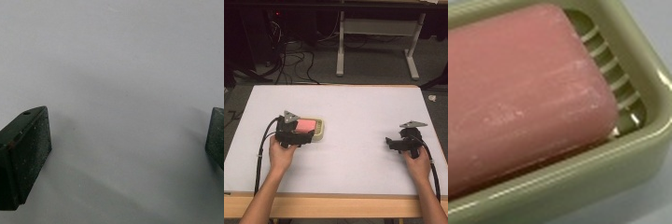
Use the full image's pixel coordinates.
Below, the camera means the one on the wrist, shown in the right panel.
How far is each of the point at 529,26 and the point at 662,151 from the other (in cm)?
6.3

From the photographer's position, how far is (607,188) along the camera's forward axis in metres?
0.170

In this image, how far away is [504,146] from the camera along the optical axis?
140 millimetres

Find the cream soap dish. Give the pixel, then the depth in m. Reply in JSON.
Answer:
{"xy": [649, 134], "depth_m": 0.157}

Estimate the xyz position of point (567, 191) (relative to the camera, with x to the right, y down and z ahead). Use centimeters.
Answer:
(0.2, 2.6, 15.5)

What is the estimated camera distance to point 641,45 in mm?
174

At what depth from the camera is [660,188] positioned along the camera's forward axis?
0.599 feet

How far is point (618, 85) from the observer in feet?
0.597

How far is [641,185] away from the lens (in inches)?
7.18

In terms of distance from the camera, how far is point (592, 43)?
19.3 cm

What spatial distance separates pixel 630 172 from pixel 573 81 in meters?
0.041

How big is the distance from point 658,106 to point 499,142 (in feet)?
0.197

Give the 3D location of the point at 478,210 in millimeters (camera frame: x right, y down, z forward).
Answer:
(-25, 29, 140)

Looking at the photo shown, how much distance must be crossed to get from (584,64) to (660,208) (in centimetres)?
6.5

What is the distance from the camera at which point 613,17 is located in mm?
182

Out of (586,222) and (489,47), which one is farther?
(586,222)
